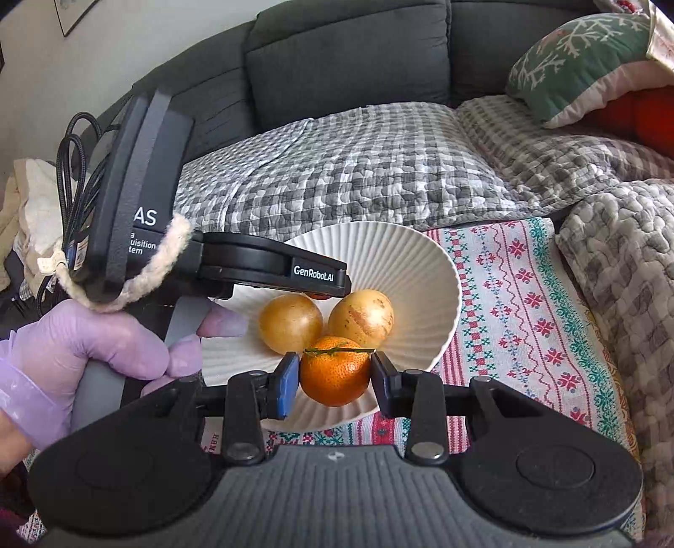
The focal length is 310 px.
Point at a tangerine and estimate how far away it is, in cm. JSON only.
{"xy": [333, 379], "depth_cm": 12.9}
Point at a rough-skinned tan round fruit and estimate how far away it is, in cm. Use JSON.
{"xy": [363, 318], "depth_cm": 20.6}
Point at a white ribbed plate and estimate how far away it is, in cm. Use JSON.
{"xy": [394, 259], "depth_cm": 26.8}
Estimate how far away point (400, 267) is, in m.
0.260
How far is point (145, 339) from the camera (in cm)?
11.3
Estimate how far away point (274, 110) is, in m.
0.768
